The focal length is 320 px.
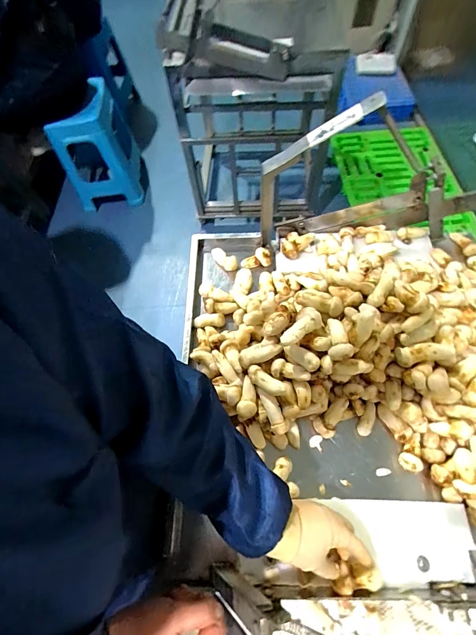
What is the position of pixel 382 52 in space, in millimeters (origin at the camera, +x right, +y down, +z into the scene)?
(796, -1462, 1713)

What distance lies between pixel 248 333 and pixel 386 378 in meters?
0.236

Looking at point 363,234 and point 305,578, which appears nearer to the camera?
point 305,578

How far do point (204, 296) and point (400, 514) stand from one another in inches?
18.27

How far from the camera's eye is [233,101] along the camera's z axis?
3.550 feet

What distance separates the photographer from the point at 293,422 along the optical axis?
50.4 centimetres

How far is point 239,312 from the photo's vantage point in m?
0.599

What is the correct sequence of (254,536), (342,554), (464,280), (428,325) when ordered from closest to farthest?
(254,536), (342,554), (428,325), (464,280)

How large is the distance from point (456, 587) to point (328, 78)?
118.9 centimetres

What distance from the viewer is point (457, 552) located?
1.408 feet

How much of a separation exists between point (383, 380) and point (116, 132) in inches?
67.38

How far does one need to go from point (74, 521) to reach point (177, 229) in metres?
1.600

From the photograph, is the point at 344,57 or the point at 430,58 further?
the point at 430,58

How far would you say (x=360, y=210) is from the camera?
657mm

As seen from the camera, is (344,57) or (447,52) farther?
(447,52)

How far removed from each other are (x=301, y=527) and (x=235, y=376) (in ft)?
0.721

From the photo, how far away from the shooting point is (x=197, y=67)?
91.7 cm

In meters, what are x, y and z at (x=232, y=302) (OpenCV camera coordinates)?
(-0.011, -0.030, 0.623)

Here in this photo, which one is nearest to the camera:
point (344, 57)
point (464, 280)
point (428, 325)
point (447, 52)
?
point (428, 325)

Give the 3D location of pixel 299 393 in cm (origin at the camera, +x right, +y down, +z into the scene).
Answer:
(9.2, 11.3, 47.9)

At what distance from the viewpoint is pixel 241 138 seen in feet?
4.950

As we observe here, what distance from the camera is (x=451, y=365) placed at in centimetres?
47.6

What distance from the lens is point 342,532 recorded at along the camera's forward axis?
39.0cm
